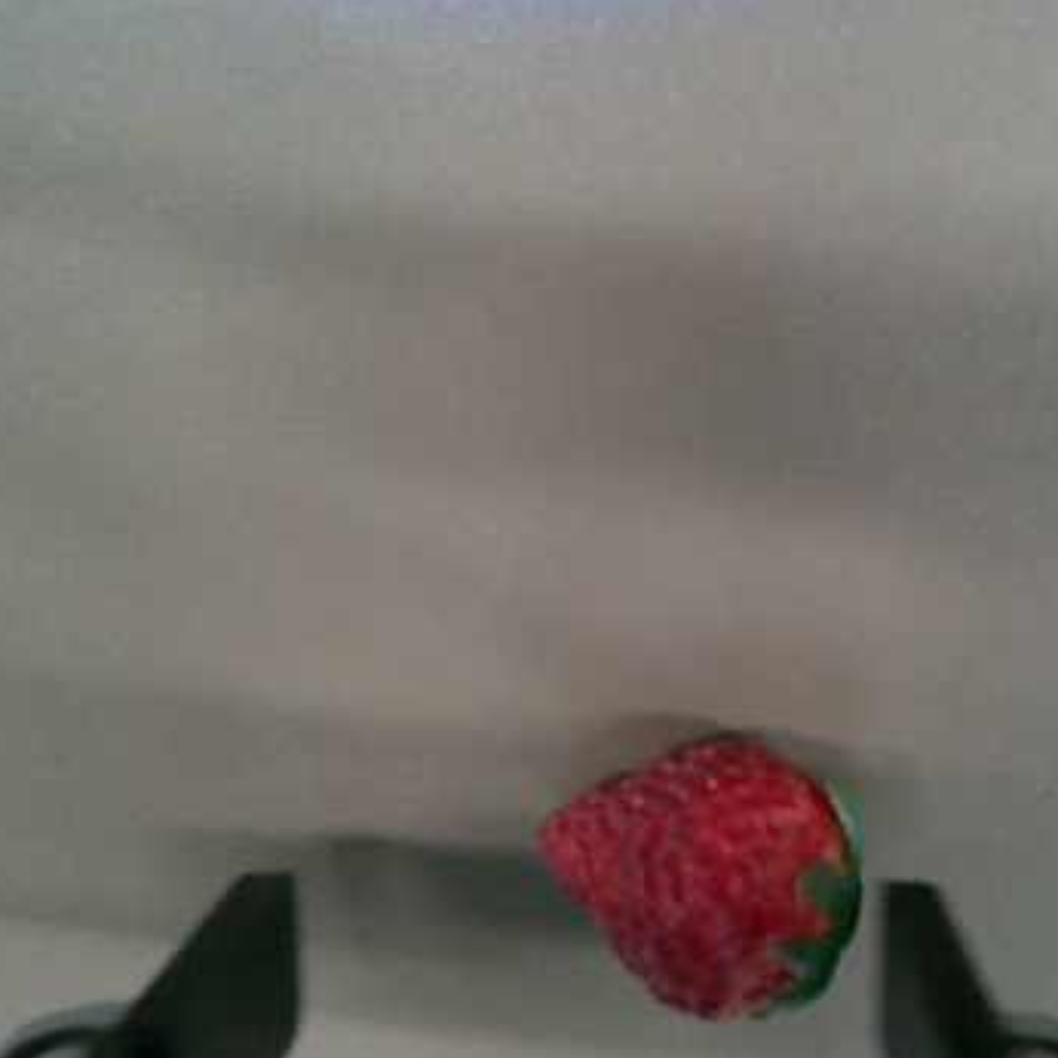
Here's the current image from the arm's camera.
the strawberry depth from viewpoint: 5.3 in.
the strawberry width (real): 1.3 in.
